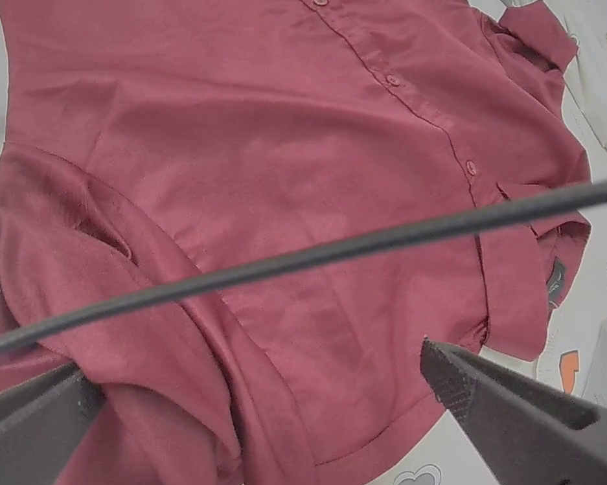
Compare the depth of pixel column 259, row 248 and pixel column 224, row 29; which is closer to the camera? pixel column 259, row 248
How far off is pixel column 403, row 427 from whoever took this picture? ~17.2 cm
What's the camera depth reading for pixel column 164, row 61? ~16.6 cm
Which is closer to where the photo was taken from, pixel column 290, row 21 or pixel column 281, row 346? pixel column 281, row 346
